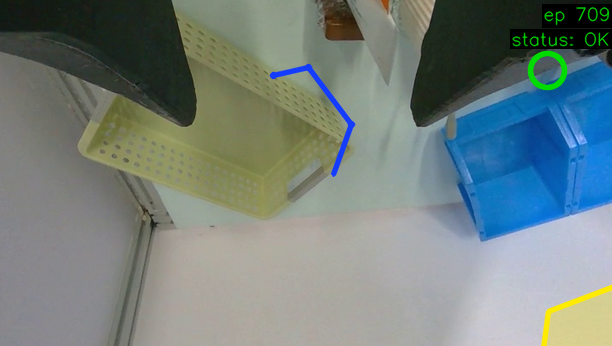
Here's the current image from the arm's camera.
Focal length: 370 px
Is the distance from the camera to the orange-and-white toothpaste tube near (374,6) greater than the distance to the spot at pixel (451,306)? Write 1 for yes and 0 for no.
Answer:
0
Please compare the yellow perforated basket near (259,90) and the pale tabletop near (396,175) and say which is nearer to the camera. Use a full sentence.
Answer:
Comparing the yellow perforated basket near (259,90) with the pale tabletop near (396,175), the nearer to the camera is the yellow perforated basket.
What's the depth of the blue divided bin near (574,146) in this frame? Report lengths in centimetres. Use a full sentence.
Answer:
In camera coordinates, the blue divided bin near (574,146) has a depth of 48.8 centimetres.
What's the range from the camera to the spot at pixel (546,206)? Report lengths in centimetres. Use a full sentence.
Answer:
The distance between the lens and the spot at pixel (546,206) is 64.9 centimetres.
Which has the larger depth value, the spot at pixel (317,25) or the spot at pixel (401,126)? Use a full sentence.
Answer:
Of the spot at pixel (317,25) and the spot at pixel (401,126), the one with the larger depth is the spot at pixel (401,126).
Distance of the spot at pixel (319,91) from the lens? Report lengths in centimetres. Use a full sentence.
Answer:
Seen from the camera, the spot at pixel (319,91) lies at a depth of 50.5 centimetres.
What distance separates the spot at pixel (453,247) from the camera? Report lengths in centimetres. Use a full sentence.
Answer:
From the lens, the spot at pixel (453,247) is about 74.4 centimetres away.
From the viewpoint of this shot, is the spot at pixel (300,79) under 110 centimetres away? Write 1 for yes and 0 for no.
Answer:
1
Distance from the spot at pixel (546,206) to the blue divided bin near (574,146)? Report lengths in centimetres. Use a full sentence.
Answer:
The segment joining the blue divided bin near (574,146) and the spot at pixel (546,206) has a length of 19.8 centimetres.
